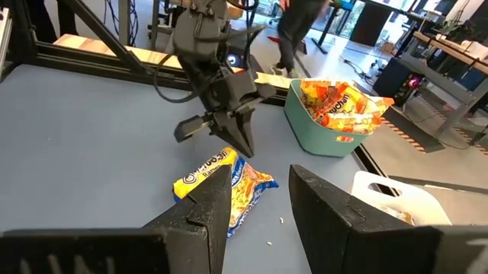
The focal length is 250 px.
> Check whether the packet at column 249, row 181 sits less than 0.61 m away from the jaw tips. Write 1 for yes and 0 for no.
1
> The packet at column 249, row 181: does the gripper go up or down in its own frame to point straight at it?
down
